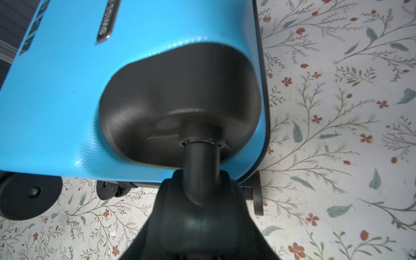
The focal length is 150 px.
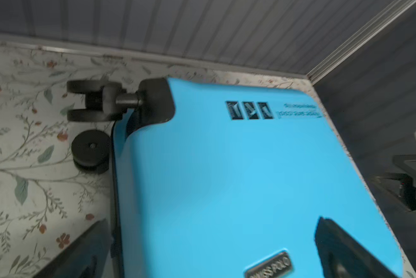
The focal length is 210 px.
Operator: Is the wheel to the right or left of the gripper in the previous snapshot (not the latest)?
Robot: left
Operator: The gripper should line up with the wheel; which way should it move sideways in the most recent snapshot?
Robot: left
